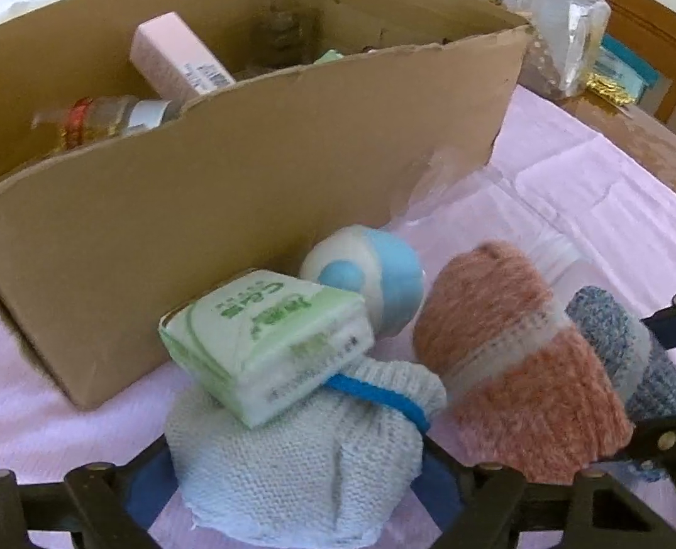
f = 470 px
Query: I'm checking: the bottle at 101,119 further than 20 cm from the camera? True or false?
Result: true
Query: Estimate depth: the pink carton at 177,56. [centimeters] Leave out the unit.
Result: 26.3
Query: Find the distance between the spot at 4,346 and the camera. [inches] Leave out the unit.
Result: 6.9
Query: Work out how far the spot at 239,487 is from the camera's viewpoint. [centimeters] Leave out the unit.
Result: 10.6
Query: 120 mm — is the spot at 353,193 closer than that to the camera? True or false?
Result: false
